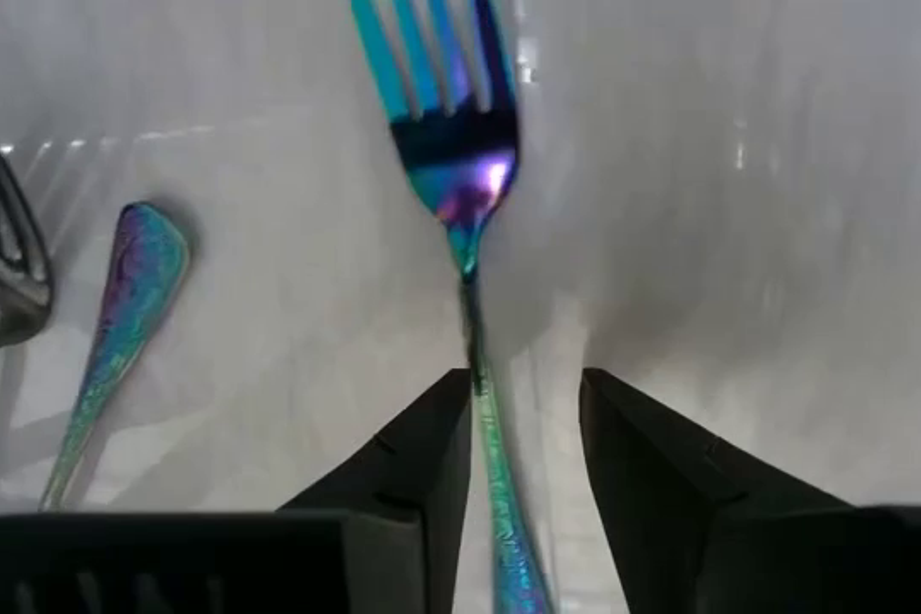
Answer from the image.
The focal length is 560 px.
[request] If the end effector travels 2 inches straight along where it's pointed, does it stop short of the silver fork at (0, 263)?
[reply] nope
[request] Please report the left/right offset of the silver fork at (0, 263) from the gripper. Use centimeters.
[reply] 12.3 to the left
